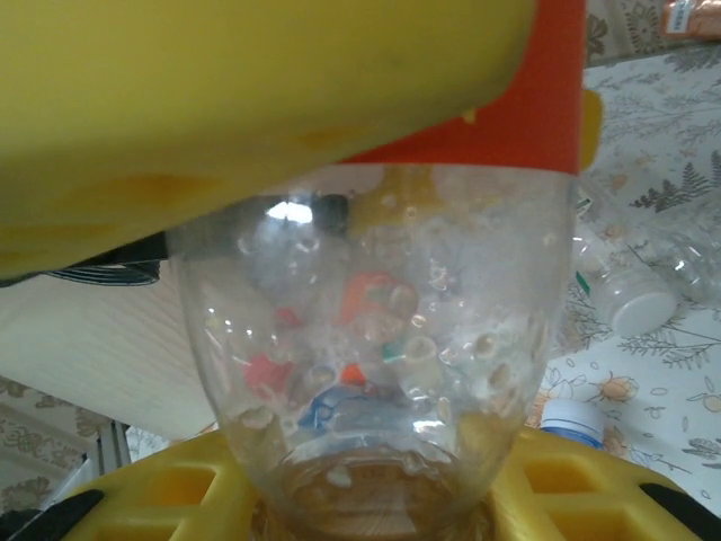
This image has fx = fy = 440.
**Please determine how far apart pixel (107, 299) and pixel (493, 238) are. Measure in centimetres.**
43.2 cm

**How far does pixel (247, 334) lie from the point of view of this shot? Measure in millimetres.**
63 mm

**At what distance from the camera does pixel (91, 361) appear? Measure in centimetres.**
42.1 cm

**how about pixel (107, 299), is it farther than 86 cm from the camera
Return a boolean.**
false

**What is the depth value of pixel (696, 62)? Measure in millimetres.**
405 mm

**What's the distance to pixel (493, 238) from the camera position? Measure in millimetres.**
63 mm

